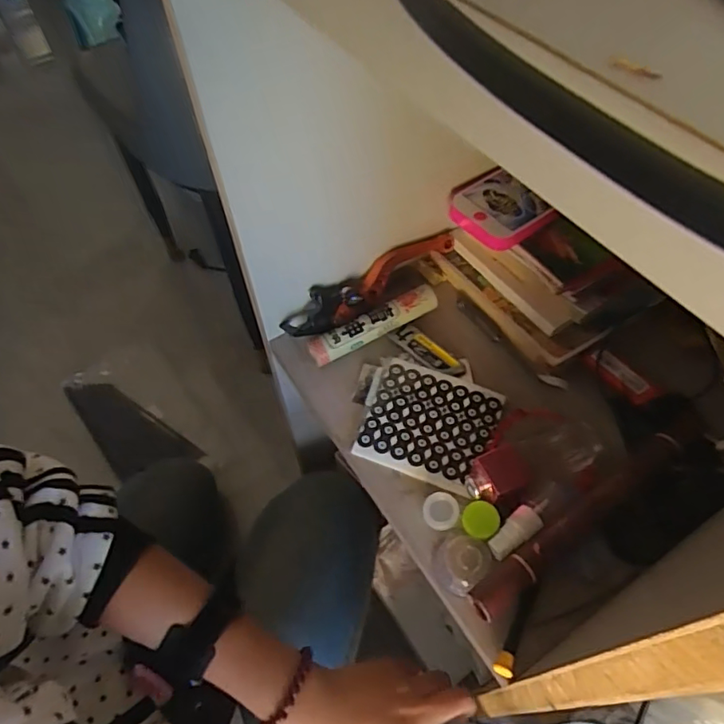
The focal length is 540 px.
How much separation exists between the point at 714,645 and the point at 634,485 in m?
0.26

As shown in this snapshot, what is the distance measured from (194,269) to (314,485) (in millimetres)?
650

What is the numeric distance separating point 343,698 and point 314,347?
26.4cm

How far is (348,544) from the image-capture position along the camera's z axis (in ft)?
1.96

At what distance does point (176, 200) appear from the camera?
1.01 metres

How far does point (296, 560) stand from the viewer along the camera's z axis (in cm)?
57.8

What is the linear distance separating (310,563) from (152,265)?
2.769 ft

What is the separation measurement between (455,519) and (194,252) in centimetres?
88.5

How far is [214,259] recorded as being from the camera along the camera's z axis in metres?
1.08

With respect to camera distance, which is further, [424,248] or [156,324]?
[156,324]

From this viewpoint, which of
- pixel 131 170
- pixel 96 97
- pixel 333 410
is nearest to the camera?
pixel 333 410

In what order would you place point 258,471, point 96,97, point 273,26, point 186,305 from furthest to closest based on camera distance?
point 186,305
point 258,471
point 96,97
point 273,26

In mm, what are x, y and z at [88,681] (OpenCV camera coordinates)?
(-196, 229, 387)

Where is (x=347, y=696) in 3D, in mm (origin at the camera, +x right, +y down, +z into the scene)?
(-10, 238, 384)

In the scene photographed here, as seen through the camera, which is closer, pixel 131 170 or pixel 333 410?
pixel 333 410

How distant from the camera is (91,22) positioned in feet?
4.06

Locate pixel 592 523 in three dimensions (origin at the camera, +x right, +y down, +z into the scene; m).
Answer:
(0.157, 0.110, 0.366)

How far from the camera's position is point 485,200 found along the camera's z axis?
46.4 centimetres

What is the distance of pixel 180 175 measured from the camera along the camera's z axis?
67.4 centimetres

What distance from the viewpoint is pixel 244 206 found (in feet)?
1.73

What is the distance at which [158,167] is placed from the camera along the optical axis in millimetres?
691

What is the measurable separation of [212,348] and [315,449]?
0.59m

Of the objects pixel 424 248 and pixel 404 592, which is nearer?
pixel 424 248
